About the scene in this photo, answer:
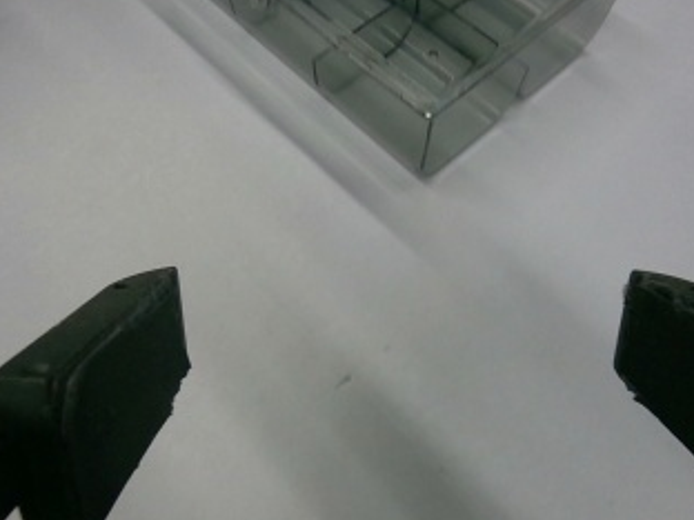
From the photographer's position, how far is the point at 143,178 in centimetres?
20.5

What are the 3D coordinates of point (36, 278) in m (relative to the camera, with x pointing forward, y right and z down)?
(0.188, -0.119, 0.007)

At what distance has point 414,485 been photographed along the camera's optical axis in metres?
0.16

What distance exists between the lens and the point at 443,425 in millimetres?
163

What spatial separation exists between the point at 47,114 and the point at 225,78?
0.08 meters

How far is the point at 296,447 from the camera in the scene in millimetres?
161

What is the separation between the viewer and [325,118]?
214 mm

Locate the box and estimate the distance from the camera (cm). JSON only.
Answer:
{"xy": [423, 61], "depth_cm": 22.5}

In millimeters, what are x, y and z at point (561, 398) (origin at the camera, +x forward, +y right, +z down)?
(165, 74, 48)

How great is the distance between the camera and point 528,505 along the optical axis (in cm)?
15.2

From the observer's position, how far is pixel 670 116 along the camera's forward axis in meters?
0.21

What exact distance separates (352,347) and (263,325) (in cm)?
3.4

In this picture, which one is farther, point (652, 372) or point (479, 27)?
point (479, 27)

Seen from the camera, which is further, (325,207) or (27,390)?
(325,207)

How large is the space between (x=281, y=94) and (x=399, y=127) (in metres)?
0.07

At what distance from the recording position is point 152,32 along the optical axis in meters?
0.24

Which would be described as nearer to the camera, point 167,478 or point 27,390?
point 27,390

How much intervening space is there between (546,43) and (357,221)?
3.95 inches
